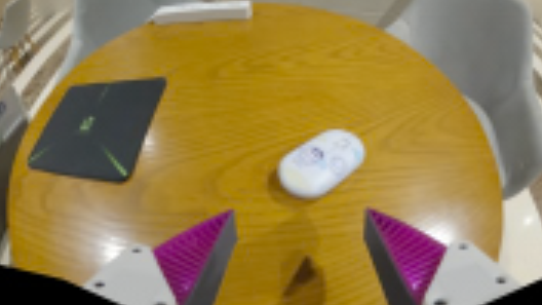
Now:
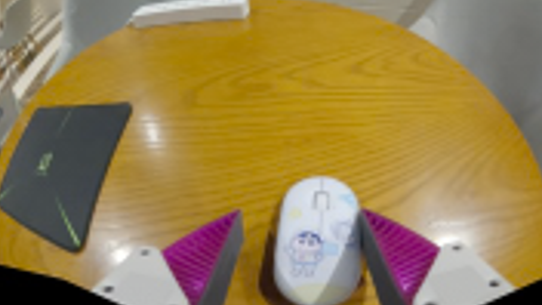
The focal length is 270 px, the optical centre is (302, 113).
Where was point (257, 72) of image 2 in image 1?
[261, 57]
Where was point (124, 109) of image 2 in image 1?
[160, 82]
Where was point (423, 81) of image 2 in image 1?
[385, 64]
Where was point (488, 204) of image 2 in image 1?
[432, 144]
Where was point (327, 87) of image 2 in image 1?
[313, 67]
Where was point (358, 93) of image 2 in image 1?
[335, 71]
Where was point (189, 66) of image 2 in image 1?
[209, 53]
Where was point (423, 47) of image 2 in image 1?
[388, 41]
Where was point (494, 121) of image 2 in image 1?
[442, 92]
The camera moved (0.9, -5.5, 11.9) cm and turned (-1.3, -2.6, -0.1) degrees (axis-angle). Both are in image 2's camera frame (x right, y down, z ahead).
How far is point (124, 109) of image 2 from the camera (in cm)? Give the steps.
Same point in image 1: (160, 82)
Lens distortion: too large to triangulate
Estimated depth ≈ 28.1 cm
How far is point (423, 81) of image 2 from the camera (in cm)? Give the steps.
Same point in image 1: (385, 64)
Lens distortion: too large to triangulate
Estimated depth ≈ 33.2 cm
